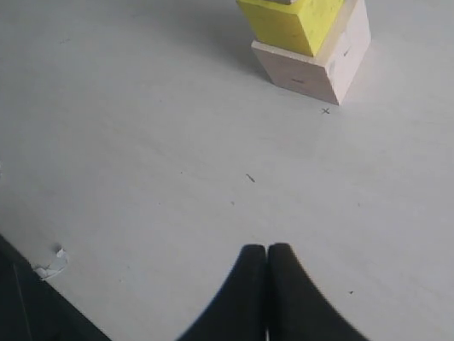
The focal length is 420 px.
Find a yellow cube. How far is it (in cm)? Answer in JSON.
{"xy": [298, 26], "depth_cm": 33.5}
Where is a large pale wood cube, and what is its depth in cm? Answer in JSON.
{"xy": [324, 76], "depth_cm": 38.6}
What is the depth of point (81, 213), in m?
0.516
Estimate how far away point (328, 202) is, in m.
0.411
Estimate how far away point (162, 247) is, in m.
0.461
